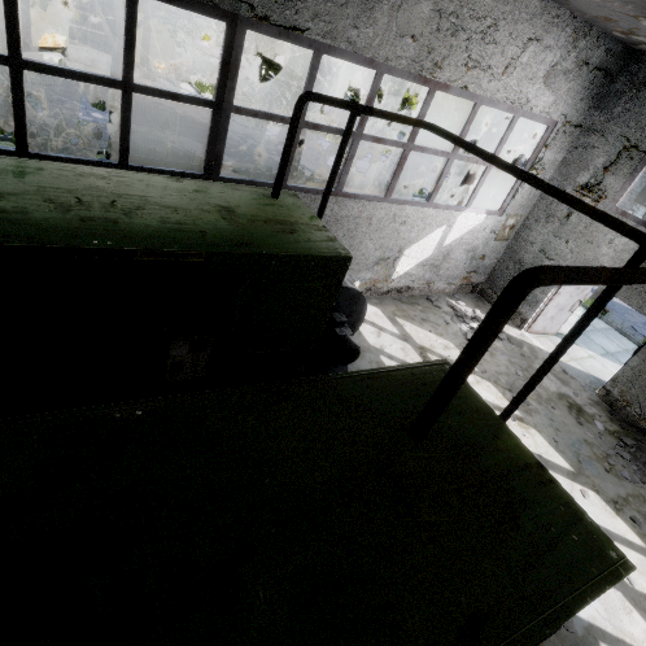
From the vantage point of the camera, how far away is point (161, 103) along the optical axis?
65.0 ft

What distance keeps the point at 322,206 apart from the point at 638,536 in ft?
25.2

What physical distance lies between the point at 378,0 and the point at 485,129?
6604mm

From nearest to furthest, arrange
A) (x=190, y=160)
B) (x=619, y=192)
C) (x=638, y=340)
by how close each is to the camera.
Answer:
(x=619, y=192)
(x=190, y=160)
(x=638, y=340)

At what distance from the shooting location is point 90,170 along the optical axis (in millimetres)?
5056

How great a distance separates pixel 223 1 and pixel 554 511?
6.88 m

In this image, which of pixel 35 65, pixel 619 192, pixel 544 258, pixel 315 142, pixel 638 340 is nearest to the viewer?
pixel 35 65

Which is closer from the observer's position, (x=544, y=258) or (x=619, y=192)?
(x=619, y=192)

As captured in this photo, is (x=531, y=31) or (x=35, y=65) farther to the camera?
(x=531, y=31)

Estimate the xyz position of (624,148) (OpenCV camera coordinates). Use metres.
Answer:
(6.93, -4.05, 9.66)

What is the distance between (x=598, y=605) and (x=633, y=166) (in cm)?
880

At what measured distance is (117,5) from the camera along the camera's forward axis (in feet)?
30.1

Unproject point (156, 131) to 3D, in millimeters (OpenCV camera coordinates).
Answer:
(-6840, -7867, 16268)

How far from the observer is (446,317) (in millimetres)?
11414

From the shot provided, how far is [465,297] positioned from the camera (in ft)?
41.8

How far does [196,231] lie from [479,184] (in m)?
7.90

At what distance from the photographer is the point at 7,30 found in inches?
183

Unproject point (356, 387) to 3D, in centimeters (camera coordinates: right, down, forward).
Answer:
(27, 52, 352)

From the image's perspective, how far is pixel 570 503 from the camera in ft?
10.8

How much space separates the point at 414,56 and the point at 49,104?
1489 cm

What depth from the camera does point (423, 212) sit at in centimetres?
981

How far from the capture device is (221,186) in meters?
5.97

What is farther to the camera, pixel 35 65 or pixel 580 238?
pixel 580 238
